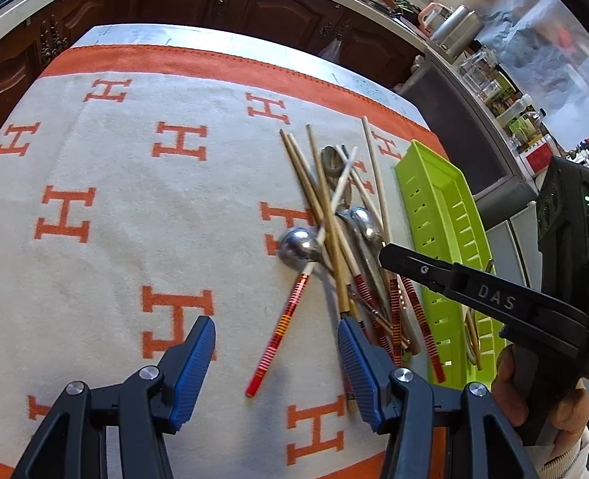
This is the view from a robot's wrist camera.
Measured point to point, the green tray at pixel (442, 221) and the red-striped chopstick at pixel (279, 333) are 19.1 centimetres apart.
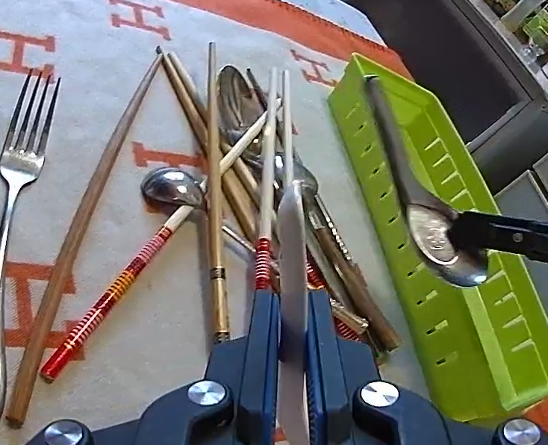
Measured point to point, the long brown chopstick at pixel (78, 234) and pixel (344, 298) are 15.2 centimetres apart.
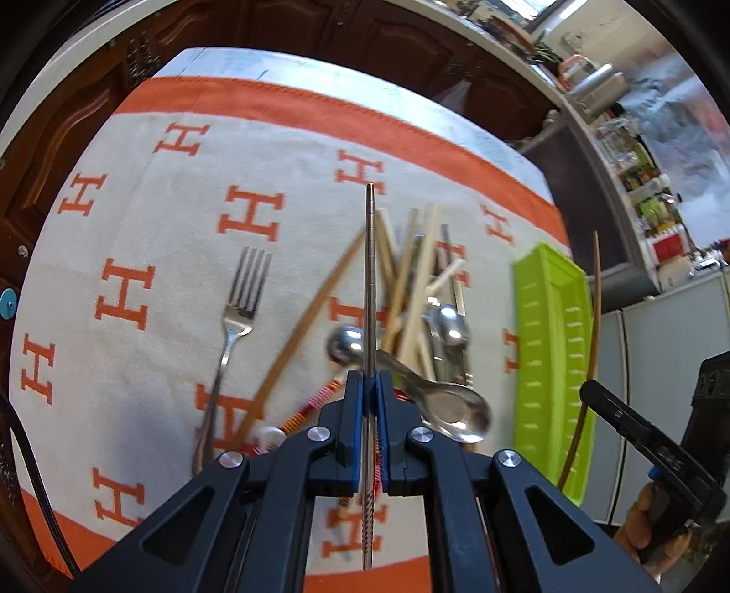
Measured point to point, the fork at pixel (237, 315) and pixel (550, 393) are 25.5 centimetres apart.
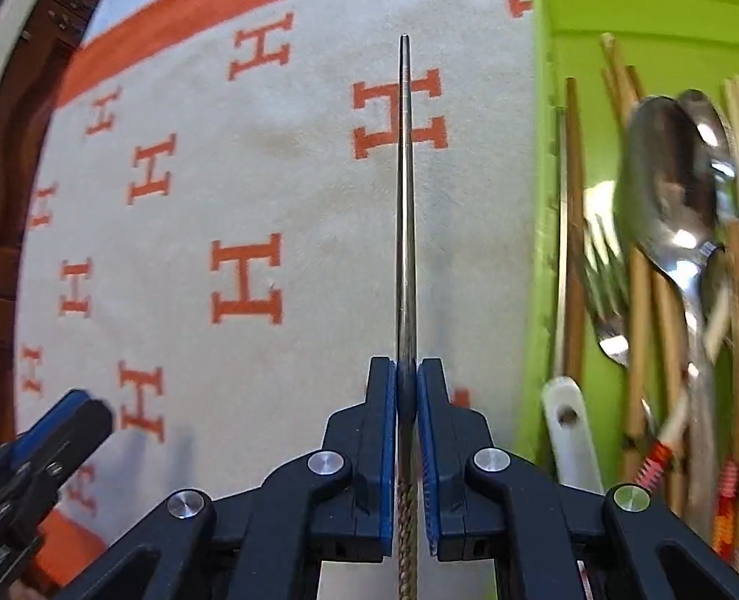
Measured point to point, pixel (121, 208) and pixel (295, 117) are 14.9 centimetres apart.
